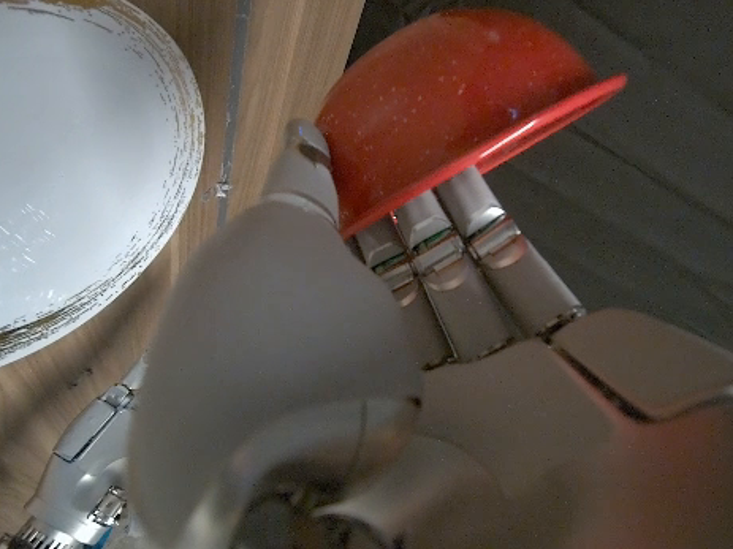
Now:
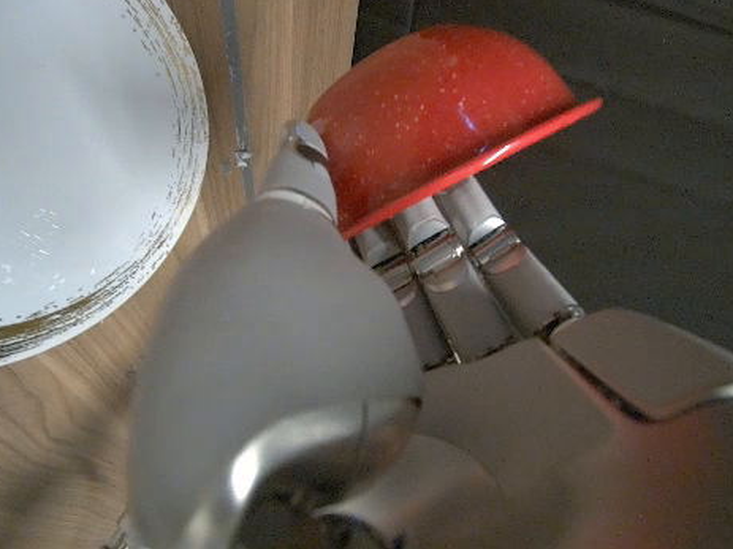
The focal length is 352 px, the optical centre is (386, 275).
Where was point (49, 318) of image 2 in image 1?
[16, 332]
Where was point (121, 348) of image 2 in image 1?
[71, 362]
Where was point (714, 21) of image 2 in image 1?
[618, 152]
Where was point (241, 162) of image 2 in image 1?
[220, 192]
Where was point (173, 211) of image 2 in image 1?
[152, 235]
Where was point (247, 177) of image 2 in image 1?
[223, 207]
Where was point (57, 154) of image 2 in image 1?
[64, 185]
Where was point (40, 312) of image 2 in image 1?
[8, 326]
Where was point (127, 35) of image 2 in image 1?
[150, 90]
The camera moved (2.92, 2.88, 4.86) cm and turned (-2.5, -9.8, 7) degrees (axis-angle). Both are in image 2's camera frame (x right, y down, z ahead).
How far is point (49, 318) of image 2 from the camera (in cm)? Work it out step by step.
Match in image 1: (16, 332)
Lens distortion: small
Corrected for the turn = (16, 332) rotated by (2.5, 9.8, -7) degrees = (133, 344)
Parallax in x = 133 - 49 = 84 px
Pixels from centre = 133 - 386 = -253 px
Depth = (focal length · move right - pixels from centre · move ahead) / parallax = (352 · 2.92 - (-253) · 4.86) / 84 = (1027.84 - (-1229.58)) / 84 = 2257.42 / 84 = 26.9 cm
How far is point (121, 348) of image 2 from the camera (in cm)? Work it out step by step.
Match in image 1: (71, 362)
Lens distortion: small
Corrected for the turn = (71, 362) rotated by (2.5, 9.8, -7) degrees = (178, 366)
Parallax in x = 178 - 121 = 57 px
Pixels from centre = 178 - 386 = -208 px
Depth = (focal length · move right - pixels from centre · move ahead) / parallax = (352 · 2.92 - (-208) · 4.86) / 57 = (1027.84 - (-1010.88)) / 57 = 2038.72 / 57 = 35.8 cm
